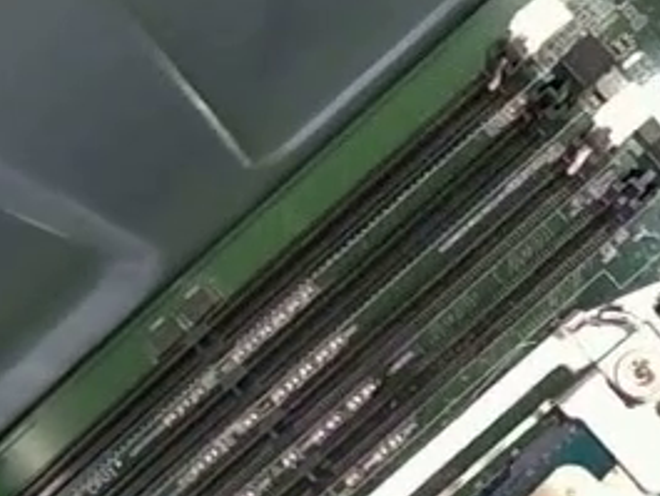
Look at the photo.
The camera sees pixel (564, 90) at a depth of 16.7 cm.
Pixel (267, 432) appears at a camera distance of 17.4 cm.
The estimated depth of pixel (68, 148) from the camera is 12.4 cm.
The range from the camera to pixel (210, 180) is 16.3 cm.
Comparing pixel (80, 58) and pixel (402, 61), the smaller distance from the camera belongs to pixel (80, 58).
